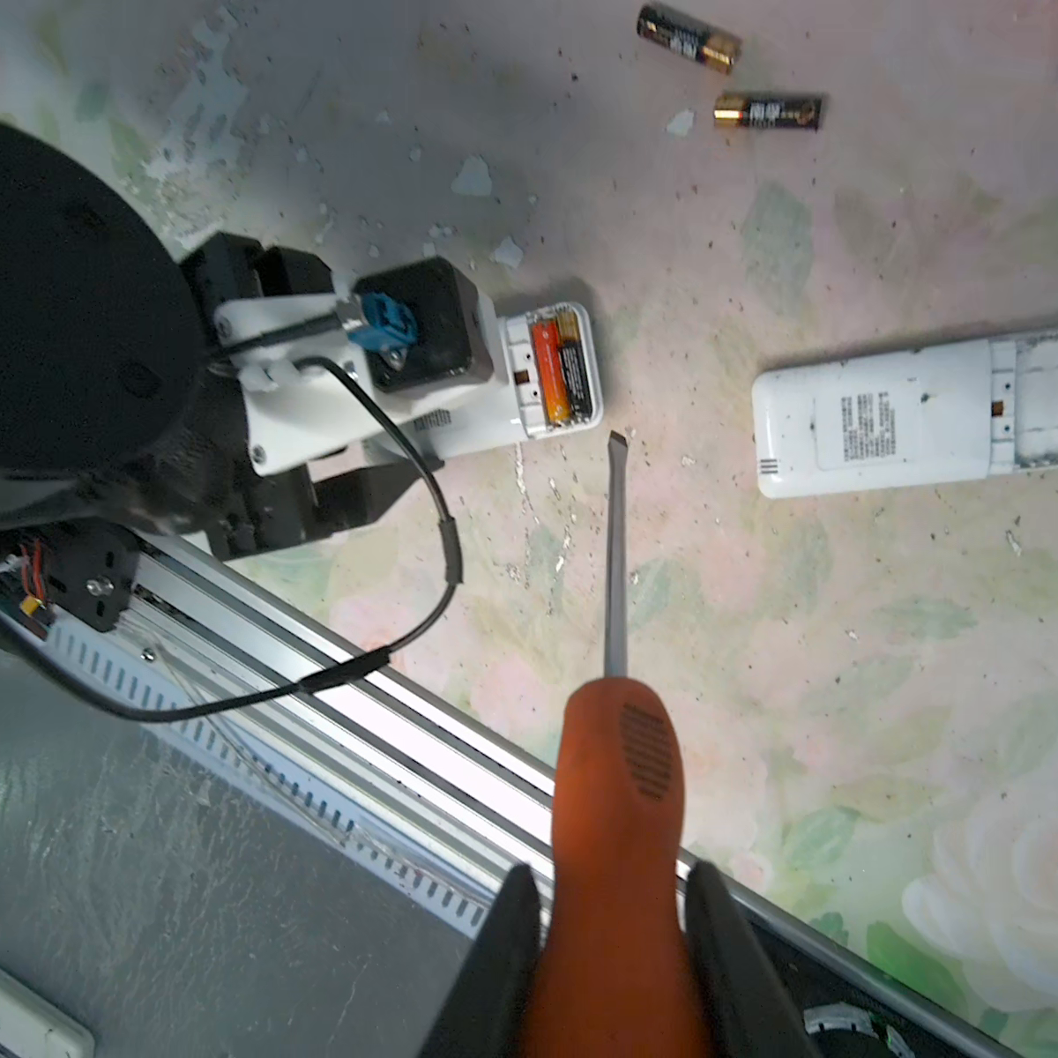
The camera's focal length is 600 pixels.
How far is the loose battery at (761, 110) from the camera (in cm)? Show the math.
Real span ≈ 4.4 cm
Edge pixels: (714, 109), (822, 112)
Apparent span = √((822 - 714)² + (112 - 109)²) = 108 px
Distance = focal length × real span / apparent span = 600 × 4.4 / 108 = 24.4 cm
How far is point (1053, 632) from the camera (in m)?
0.27
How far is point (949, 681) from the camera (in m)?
0.29
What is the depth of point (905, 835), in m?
0.31
